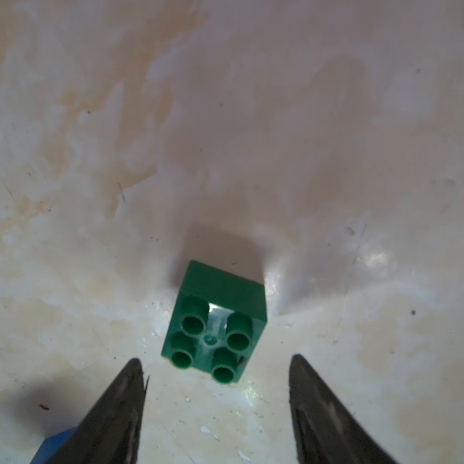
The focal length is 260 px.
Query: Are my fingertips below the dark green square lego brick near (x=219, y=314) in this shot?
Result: Yes.
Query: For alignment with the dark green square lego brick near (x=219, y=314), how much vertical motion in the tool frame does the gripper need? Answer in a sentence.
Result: In the tool frame, the up-or-down offset from the tool line to the dark green square lego brick near (x=219, y=314) is 1.9cm up.
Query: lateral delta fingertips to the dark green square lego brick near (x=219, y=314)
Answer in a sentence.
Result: The horizontal offset in the image from the tool tip to the dark green square lego brick near (x=219, y=314) is 0.1cm right.
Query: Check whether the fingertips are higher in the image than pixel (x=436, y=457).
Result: Yes.
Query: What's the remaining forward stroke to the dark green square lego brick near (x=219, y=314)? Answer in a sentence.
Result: Ignoring sideways offset, the dark green square lego brick near (x=219, y=314) is ahead of the fingertips along the approach axis by 0.7cm.
